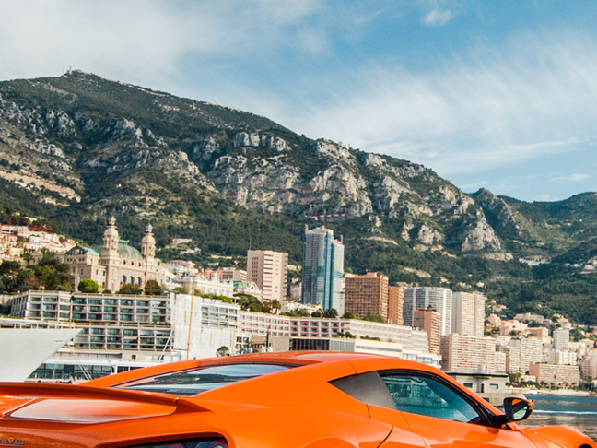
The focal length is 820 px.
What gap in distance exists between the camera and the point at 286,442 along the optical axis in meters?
3.18

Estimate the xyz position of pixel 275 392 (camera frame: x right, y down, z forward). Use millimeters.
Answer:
(-94, 721, 3510)

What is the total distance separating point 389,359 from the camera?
4.28m

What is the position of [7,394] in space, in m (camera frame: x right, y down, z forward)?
(-1.26, 0.76, 3.79)

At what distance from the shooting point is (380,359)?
13.8 ft

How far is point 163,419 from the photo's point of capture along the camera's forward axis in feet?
10.3

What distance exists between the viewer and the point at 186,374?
4.24 metres

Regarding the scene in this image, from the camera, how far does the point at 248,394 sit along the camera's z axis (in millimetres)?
3434

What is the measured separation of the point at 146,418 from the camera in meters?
3.18

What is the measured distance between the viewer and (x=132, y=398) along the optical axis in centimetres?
339

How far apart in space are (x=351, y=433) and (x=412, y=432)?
0.47m

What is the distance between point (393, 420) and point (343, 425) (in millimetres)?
404

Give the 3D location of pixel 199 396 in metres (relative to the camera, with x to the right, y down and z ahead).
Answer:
(-0.40, 0.71, 3.40)

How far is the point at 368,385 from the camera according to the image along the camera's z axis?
3907 millimetres
